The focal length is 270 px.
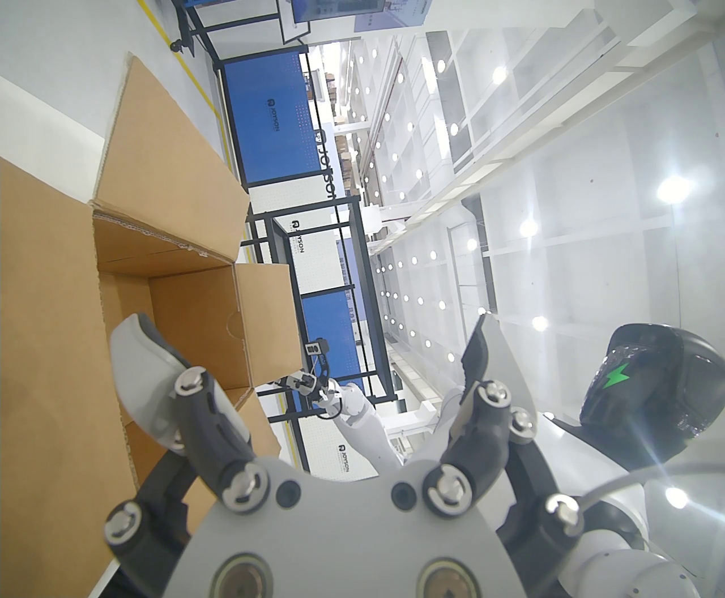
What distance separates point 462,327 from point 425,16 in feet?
16.66

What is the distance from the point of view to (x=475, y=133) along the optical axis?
455.0 cm

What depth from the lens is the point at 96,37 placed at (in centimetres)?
112.9

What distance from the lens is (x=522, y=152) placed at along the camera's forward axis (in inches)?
164.34

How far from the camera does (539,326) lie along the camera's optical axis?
4.31 m

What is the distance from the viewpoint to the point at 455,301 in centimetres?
589.3

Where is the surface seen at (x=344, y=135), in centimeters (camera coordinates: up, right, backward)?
(371.2, -5.2, -587.5)

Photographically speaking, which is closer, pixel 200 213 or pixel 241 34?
pixel 200 213

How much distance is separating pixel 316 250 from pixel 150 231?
120.27 inches

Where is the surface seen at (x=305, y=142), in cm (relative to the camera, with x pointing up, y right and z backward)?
(202.5, -51.3, -335.3)

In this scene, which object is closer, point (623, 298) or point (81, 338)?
point (81, 338)

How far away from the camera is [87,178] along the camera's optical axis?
361 millimetres

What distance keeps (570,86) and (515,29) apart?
3.923ft

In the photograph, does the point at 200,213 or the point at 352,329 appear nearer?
the point at 200,213

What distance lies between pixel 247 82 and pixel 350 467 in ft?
16.00

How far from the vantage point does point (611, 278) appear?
341.7 centimetres

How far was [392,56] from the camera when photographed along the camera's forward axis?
447.1cm

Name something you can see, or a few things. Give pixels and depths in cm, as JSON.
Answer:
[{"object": "box", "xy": [187, 306], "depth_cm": 47.9}]
